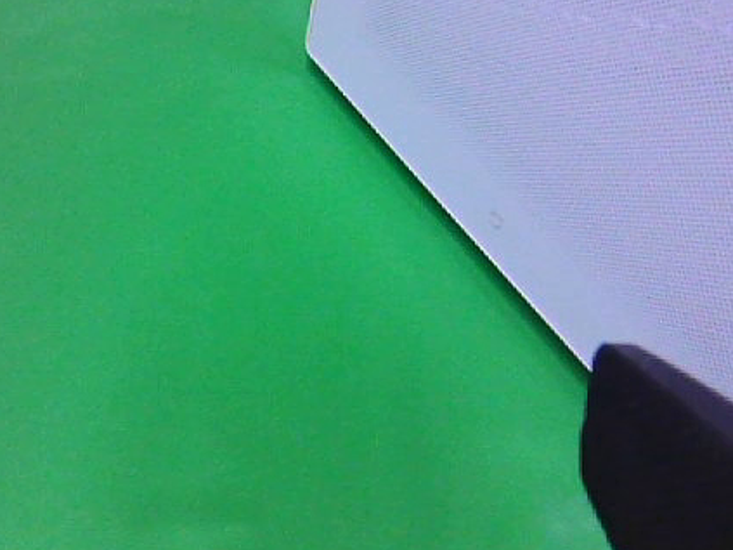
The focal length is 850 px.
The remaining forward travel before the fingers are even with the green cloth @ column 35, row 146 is 363mm.
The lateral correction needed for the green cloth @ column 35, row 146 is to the left.
